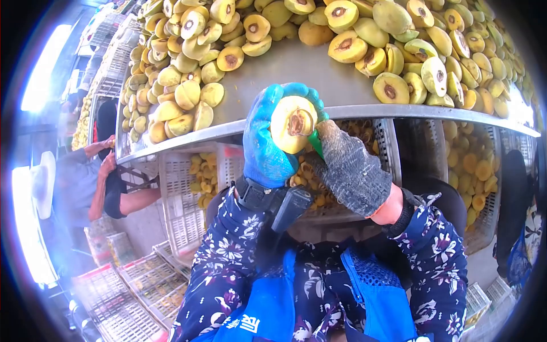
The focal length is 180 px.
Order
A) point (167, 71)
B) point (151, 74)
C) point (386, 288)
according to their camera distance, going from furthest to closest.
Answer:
point (151, 74)
point (167, 71)
point (386, 288)

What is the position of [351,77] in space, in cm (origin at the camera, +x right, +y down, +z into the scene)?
(14.0, -19.7, 29.0)

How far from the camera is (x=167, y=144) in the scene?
1.506 feet

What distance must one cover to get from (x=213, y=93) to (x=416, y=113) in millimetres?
396

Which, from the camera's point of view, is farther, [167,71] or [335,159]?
[167,71]

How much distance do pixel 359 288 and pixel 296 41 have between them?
443mm

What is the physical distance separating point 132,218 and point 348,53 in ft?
7.75

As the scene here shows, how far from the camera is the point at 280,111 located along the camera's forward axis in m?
0.19

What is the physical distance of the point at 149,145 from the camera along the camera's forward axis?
0.48m

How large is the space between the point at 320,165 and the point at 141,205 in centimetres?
82.6

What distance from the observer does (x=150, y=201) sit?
0.67 meters

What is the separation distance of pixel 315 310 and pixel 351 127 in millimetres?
548

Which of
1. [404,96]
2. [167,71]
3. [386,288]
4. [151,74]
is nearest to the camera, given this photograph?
[386,288]

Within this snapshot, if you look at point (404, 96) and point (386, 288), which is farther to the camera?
point (404, 96)

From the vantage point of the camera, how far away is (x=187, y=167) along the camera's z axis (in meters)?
0.79

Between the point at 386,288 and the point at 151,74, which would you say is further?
the point at 151,74

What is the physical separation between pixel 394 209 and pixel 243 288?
24.0 cm

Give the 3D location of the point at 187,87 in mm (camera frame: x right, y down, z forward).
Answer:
(-212, -200, 316)

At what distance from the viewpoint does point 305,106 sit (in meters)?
0.20

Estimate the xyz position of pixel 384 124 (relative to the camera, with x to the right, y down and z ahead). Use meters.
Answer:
(0.276, -0.137, 0.393)

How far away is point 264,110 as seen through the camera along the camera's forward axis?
0.563 feet

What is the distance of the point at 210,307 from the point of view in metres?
0.16

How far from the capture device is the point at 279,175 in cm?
21.5
